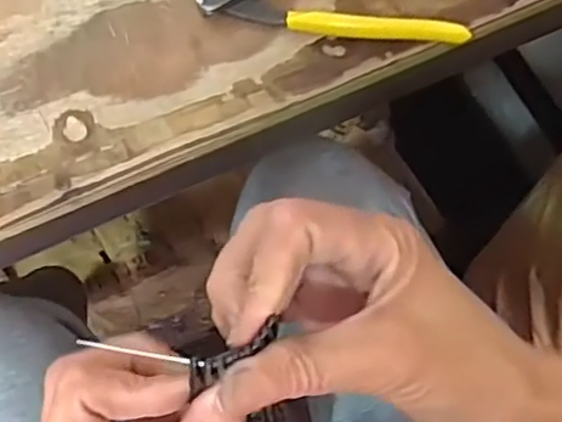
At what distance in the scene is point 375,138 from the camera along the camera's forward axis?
3.753 ft

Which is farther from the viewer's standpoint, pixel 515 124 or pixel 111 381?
pixel 515 124

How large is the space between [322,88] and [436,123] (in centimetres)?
81.0

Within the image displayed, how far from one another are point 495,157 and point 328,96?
2.635 feet

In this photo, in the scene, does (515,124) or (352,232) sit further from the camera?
(515,124)

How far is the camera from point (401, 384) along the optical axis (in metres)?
0.234

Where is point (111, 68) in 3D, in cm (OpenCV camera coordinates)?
(-10.7, -8.8, 44.2)

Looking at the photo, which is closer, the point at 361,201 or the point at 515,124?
the point at 361,201

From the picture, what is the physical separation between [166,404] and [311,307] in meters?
0.075

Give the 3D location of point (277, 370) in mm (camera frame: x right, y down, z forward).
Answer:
(-2, 51, 224)

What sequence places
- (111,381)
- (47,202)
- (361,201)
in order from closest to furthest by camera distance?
(111,381) → (47,202) → (361,201)

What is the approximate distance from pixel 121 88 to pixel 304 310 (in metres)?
0.218

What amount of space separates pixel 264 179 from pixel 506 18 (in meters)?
0.201

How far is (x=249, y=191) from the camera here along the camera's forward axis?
547mm

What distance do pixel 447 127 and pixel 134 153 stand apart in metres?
0.871

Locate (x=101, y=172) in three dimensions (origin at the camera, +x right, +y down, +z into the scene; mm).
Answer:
(-106, -22, 410)

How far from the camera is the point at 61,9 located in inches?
18.00

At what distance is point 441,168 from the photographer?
1.207 meters

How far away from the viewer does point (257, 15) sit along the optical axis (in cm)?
44.9

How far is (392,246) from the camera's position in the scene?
247mm

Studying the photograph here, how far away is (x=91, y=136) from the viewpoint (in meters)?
0.421

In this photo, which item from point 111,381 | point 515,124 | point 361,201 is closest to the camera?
point 111,381

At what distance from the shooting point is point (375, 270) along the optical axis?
24.8cm
